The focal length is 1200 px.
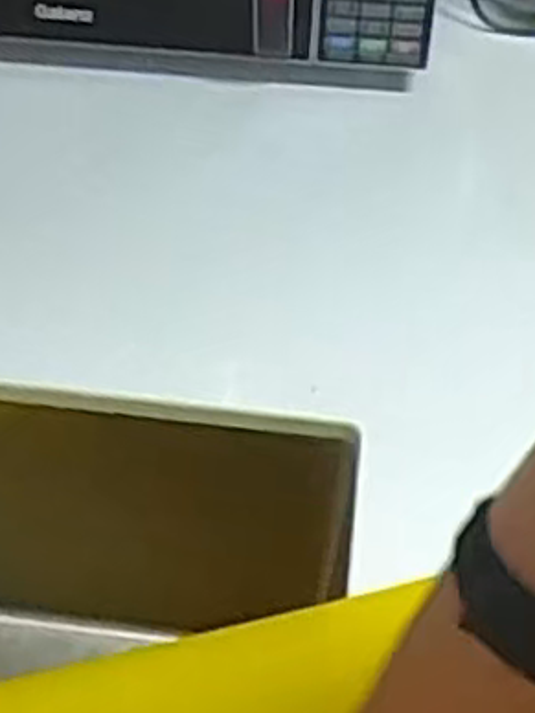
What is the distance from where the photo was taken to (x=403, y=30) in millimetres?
891

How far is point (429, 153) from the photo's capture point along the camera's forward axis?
3.358 feet

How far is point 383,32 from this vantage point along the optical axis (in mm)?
893

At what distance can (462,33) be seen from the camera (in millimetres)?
1019

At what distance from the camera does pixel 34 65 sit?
0.944m

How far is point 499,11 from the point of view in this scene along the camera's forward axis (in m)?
1.028

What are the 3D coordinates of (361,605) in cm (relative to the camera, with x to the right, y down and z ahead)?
(4.4, 11.6, 58.0)

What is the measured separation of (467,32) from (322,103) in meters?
0.165

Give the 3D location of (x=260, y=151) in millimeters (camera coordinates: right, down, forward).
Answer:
(-6, -177, 1018)

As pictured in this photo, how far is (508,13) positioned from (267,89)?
242 millimetres

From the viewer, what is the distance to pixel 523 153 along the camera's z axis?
103.6 centimetres

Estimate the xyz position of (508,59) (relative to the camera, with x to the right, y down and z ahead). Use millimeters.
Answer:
(207, -255, 1003)

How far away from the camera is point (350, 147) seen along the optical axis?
101.3cm

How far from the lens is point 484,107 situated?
3.249 ft
